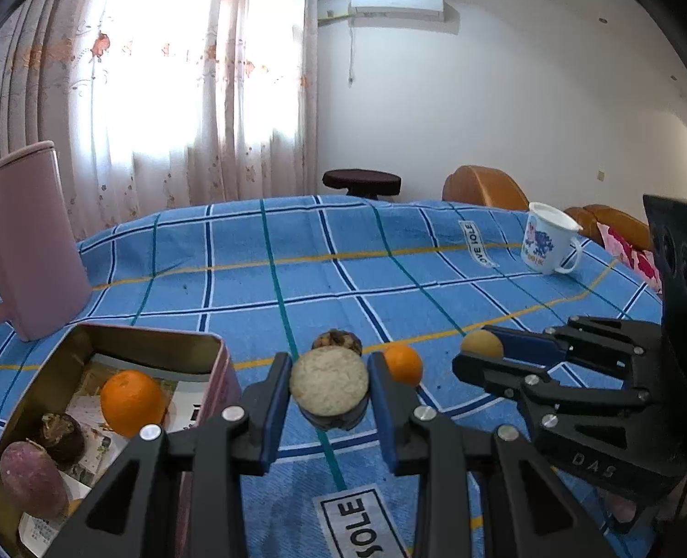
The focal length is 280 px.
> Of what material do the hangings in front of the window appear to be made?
Thin, light-coloured fabric.
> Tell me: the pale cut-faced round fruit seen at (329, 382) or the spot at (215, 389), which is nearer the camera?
pale cut-faced round fruit seen at (329, 382)
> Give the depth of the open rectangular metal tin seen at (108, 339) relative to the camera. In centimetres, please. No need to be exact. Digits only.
16
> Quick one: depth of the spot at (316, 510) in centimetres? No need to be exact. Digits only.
11
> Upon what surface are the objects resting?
They rest on a table covered with a blue checked cloth.
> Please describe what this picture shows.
A dark gripper holds a round object with a pale, flat face above a table, with a tin containing an orange and other produce to the left, a second gripper to the right, and a mug and a pink pitcher farther back.
